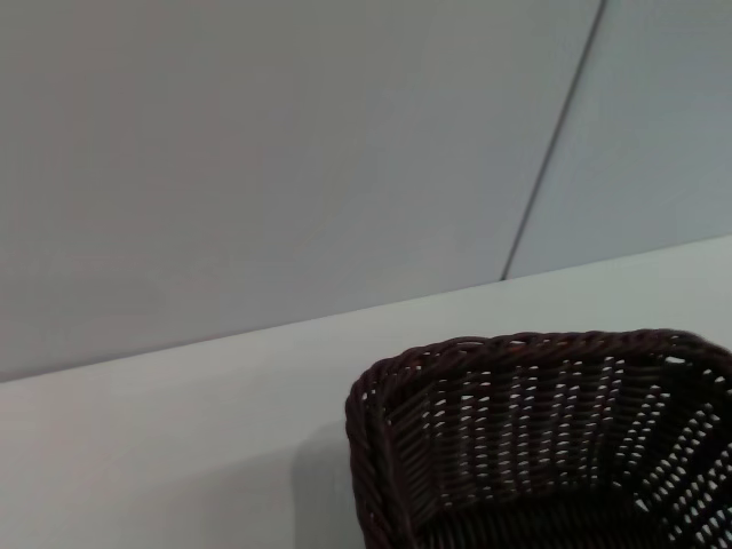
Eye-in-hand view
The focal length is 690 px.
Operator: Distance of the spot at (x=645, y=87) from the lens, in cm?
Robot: 43.5 cm or so.
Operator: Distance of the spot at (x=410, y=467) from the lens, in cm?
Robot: 34.4 cm or so.
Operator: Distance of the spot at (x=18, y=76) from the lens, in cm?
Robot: 29.1 cm or so.
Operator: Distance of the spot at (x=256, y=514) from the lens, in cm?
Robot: 36.4 cm or so.
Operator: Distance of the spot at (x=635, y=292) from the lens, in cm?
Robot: 53.8 cm or so.
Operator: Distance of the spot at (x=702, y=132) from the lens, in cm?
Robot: 49.3 cm or so.
